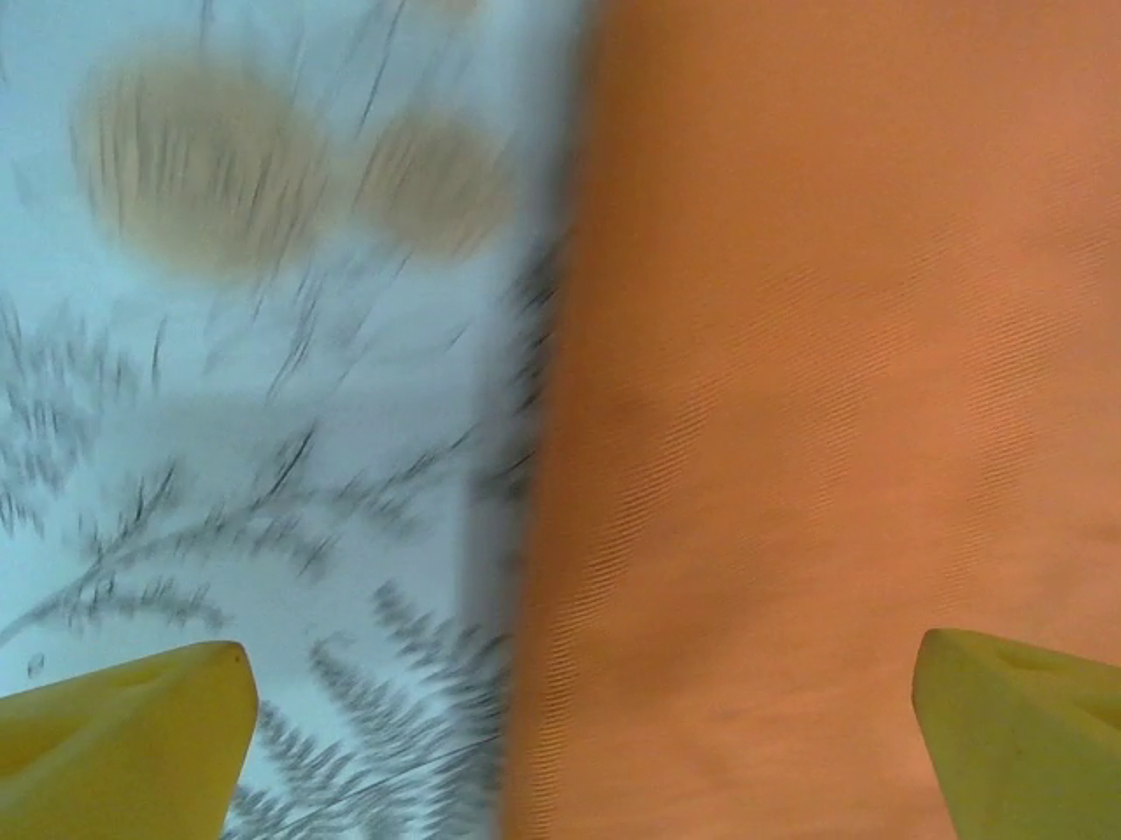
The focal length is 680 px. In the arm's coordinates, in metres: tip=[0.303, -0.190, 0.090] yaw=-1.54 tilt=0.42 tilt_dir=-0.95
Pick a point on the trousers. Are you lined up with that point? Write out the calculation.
Trousers: pixel (824, 438)
Where the gripper would land: (471, 510)
Offset right in the picture ≈ 0.077 m
Offset up in the picture ≈ 0.015 m
Picture right, in the arm's axes = (cos(yaw), sin(yaw)) = (cos(-1.54), sin(-1.54)) = (0.031, -1.000)
Picture up, in the arm's axes = (-sin(yaw), cos(yaw)) = (1.000, 0.031)
Move = offset right · picture right + offset up · picture up = 0.077 · (0.031, -1.000) + 0.015 · (1.000, 0.031) = (0.017, -0.077) m
Target = tip + move = (0.303, -0.190) + (0.017, -0.077) = (0.320, -0.267) m
Length of the move = √(0.017² + (-0.077)²) = 0.079 m
Lined up (within 0.02 m)? 0.079 ≥ 0.02, so no
